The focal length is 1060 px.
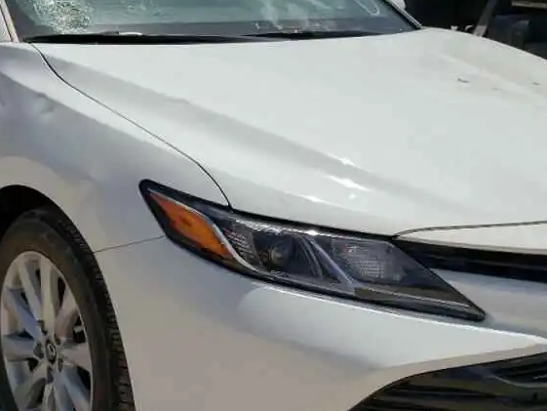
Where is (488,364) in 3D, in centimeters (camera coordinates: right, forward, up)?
(42, 209, -31)

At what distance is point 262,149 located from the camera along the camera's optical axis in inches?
91.1

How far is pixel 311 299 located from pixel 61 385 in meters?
0.82

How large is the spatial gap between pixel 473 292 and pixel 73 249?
0.92 meters

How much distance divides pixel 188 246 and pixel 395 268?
420 millimetres

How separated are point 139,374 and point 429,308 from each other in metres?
0.64

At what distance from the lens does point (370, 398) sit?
6.77 ft

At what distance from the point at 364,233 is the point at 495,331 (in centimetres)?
32

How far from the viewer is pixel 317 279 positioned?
6.88 ft

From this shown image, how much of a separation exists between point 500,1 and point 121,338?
5.42 meters

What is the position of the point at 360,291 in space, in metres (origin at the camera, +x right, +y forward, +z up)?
(0.17, 2.09, -0.17)

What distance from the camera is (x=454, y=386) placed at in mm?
2081

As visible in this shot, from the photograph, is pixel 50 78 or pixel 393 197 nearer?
pixel 393 197

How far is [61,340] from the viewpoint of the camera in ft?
8.40

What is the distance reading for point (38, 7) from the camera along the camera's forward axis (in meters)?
2.93

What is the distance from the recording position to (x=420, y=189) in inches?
88.0

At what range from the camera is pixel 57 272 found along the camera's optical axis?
99.4 inches

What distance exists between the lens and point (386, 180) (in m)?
2.25

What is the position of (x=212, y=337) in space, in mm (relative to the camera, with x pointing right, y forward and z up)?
(-124, 2116, -265)
